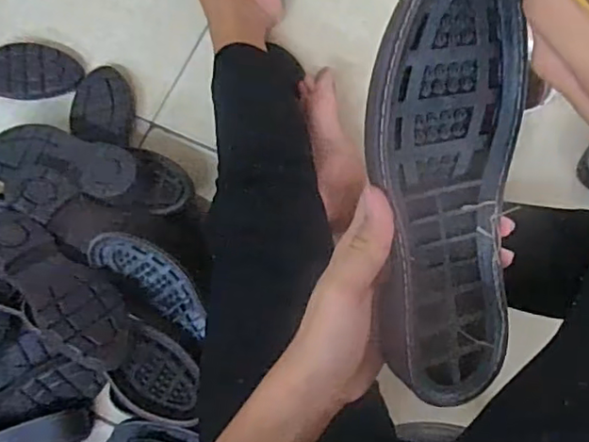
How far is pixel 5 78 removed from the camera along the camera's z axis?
0.977 m

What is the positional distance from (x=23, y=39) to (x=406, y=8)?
875 mm

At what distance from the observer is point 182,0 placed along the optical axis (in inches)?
40.10

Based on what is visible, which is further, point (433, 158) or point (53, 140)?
point (53, 140)

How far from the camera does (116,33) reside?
40.04 inches

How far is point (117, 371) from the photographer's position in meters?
0.717

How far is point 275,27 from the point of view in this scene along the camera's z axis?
0.934 meters

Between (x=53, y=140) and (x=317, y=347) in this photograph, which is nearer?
(x=317, y=347)

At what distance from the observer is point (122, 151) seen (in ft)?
2.752

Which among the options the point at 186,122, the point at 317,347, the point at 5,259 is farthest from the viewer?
the point at 186,122

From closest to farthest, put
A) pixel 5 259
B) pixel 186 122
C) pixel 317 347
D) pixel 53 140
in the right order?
pixel 317 347, pixel 5 259, pixel 53 140, pixel 186 122

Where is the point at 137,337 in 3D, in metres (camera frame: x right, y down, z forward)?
(-0.181, 0.142, 0.735)

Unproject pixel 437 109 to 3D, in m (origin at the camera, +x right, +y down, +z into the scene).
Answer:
(0.082, -0.061, 0.328)

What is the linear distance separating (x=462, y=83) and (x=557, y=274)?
1.219ft

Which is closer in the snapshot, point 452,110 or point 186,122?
point 452,110

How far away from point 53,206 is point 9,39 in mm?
371

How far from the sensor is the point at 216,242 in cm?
69.6

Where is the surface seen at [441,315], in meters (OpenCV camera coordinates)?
(0.088, 0.056, 0.341)

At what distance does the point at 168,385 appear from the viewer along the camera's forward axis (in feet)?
2.432

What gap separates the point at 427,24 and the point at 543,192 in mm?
561

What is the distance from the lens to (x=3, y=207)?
81.4 cm

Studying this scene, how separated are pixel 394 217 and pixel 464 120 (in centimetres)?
7.3

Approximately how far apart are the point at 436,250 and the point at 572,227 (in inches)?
14.42
